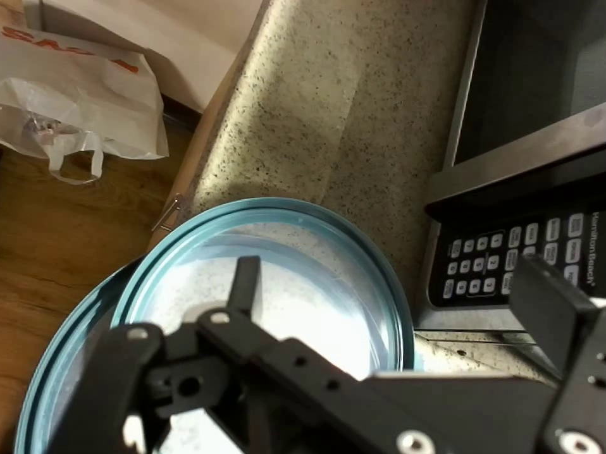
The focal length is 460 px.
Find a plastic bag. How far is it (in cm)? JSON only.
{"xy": [60, 95], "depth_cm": 88.1}
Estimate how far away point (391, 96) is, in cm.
52.1
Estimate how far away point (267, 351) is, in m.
0.10
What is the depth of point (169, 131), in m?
1.24
